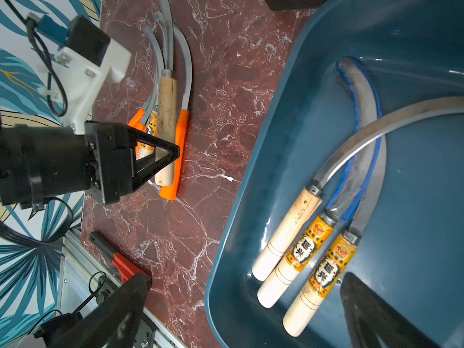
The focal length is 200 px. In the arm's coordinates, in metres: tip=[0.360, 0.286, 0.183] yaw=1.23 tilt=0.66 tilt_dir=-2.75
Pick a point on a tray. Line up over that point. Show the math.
Tray: pixel (438, 259)
Going straight down, the gripper lands at: (301, 221)
Error right in the picture ~ 0.123 m
Error up in the picture ~ -0.023 m
Picture right, in the arm's axes = (cos(yaw), sin(yaw)) = (cos(1.23), sin(1.23)) = (0.334, 0.942)
Picture up, in the arm's axes = (-sin(yaw), cos(yaw)) = (-0.942, 0.334)
Move = error right * picture right + error up * picture up = 0.123 * (0.334, 0.942) + (-0.023) * (-0.942, 0.334) = (0.063, 0.108) m
Goal = tip + move = (0.360, 0.286) + (0.063, 0.108) = (0.423, 0.394) m
Distance to move = sqrt(0.063**2 + 0.108**2) = 0.125 m
Lined up before the move (within 0.02 m)? 0.125 >= 0.02, so no
